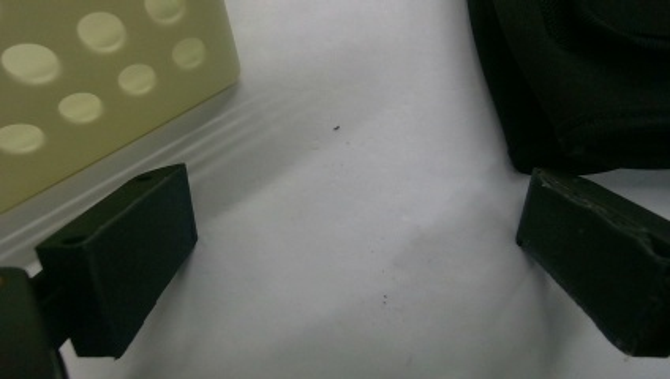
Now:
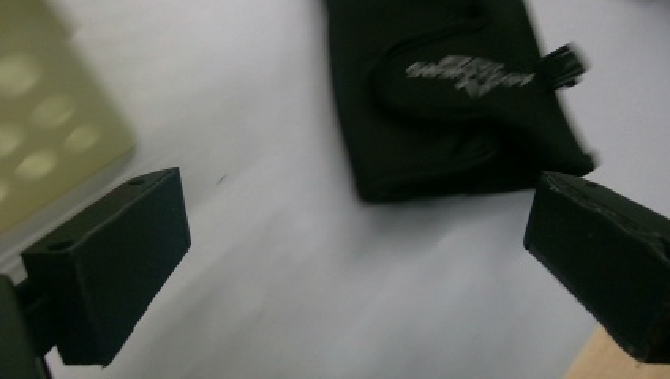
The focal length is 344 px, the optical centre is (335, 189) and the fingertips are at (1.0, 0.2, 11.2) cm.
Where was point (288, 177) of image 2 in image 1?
[418, 132]
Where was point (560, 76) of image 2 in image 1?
out of view
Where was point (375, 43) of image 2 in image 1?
out of view
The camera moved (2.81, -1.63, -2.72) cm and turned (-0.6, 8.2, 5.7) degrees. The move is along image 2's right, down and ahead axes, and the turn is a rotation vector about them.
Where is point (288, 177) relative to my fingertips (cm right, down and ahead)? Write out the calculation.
In image 1: (418, 132)
Lens distortion: small
With the camera's turn undone = (418, 132) rotated by (0.6, -8.2, -5.7) degrees = (361, 124)
Shift in x = 361 - 288 = 73 px
Pixels from centre = 361 - 335 = 26 px
Depth = (focal length * move right - pixels from centre * move ahead) / shift = (344 * 2.81 - 26 * (-2.72)) / 73 = (966.64 - (-70.72)) / 73 = 1037.36 / 73 = 14.2 cm
Right of the camera = (x - centre x) * depth / focal length = (288 - 335) * 14.2 / 344 = -1.9 cm
Down from the camera = (y - centre y) * depth / focal length = (177 - 189) * 14.2 / 344 = -0.5 cm
From the fingertips = (right, down, depth) - fingertips = (-1.9, -0.5, 14.2) - (1.0, 0.2, 11.2) = (-2.9, -0.7, 3.0) cm
Between the fingers? no
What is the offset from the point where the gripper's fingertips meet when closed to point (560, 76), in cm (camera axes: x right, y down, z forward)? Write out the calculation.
In image 1: out of view, so can't triangulate
Estimated depth ~ 13.8 cm
Right of the camera = (x - centre x) * depth / focal length = (560 - 335) * 13.8 / 344 = 9.0 cm
Down from the camera = (y - centre y) * depth / focal length = (76 - 189) * 13.8 / 344 = -4.5 cm
From the fingertips = (right, down, depth) - fingertips = (9.0, -4.5, 13.8) - (1.0, 0.2, 11.2) = (8.0, -4.7, 2.6) cm
Between the fingers? no
